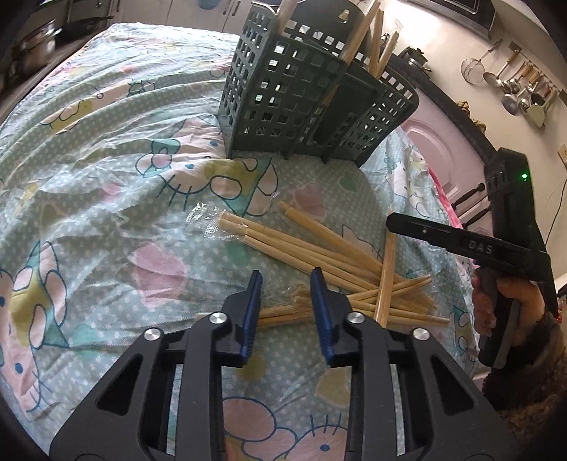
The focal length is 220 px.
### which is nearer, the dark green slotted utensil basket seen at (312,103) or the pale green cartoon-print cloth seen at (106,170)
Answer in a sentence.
Looking at the dark green slotted utensil basket seen at (312,103) and the pale green cartoon-print cloth seen at (106,170), what sits nearer the lens is the pale green cartoon-print cloth.

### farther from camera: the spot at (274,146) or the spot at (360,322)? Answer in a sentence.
Seen from the camera, of the spot at (274,146) and the spot at (360,322) the further one is the spot at (274,146).

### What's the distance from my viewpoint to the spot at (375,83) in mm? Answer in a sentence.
Along the camera's viewing axis, the spot at (375,83) is 151 millimetres out.

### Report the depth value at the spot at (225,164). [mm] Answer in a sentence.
Along the camera's viewing axis, the spot at (225,164) is 157 millimetres out.

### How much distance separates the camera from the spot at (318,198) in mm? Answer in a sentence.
From where the picture was taken, the spot at (318,198) is about 187 millimetres away.

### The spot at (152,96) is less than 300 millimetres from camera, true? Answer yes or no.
Yes

